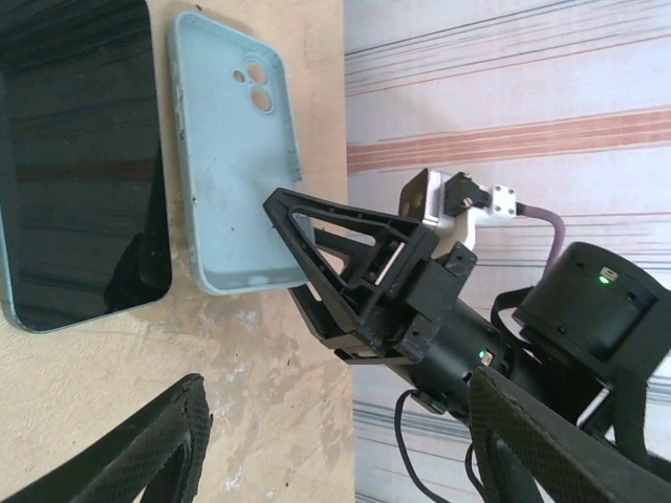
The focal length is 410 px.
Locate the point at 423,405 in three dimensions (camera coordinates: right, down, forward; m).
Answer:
(0.051, 0.088, 0.228)

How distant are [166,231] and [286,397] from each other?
16.9 centimetres

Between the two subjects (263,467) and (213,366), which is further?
(263,467)

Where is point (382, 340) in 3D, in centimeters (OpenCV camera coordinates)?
(2.5, 4.5, 20.3)

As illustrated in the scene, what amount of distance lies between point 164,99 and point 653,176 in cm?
38.3

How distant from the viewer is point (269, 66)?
0.265m

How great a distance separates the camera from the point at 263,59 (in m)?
0.261

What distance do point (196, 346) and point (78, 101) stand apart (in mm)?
136

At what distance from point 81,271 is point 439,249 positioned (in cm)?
18.3

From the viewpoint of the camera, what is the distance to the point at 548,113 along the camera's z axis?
37.4 centimetres

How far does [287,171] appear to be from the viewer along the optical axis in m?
0.256

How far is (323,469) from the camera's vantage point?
361 millimetres

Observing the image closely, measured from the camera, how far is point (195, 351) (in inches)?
9.05

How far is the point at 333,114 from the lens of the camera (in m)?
0.374

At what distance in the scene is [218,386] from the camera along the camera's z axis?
24.6cm

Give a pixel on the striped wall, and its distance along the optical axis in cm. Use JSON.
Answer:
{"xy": [503, 106], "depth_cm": 39.2}

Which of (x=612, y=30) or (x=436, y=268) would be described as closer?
(x=436, y=268)

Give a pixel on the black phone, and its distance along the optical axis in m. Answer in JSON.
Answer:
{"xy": [84, 157], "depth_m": 0.166}

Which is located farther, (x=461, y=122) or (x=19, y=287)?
(x=461, y=122)
